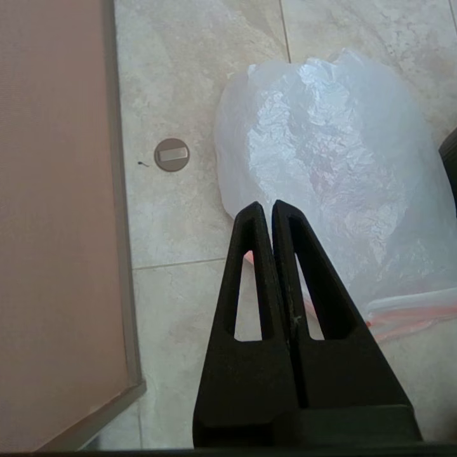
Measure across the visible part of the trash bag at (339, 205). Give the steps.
Real size ≈ 41.8 cm
Edge pixels: (292, 64), (384, 337)
Size in the image = √((384 − 292)² + (337 − 64)²) = 288 px
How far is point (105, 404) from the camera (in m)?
0.490
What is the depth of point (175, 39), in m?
0.748
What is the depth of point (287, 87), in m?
0.540
